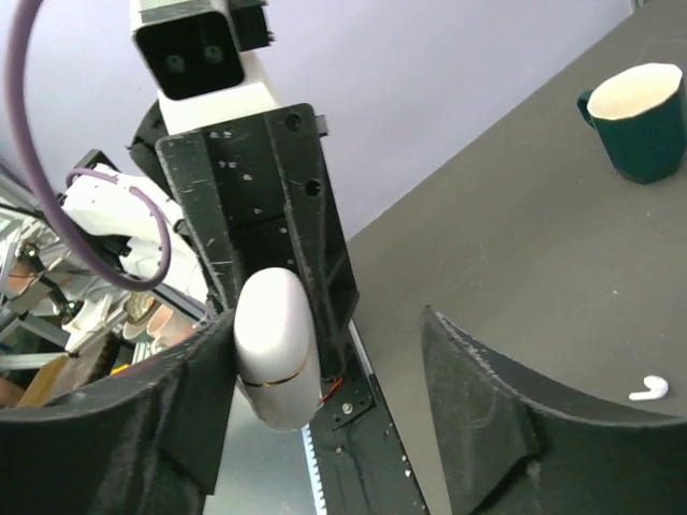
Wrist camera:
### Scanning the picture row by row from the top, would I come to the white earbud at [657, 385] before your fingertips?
No.

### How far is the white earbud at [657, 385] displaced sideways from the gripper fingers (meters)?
It comes to 0.278 meters to the right.

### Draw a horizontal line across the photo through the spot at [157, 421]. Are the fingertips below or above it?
In the photo, the fingertips are above the spot at [157, 421].

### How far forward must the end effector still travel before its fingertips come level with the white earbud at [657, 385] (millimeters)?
About 68 millimeters.

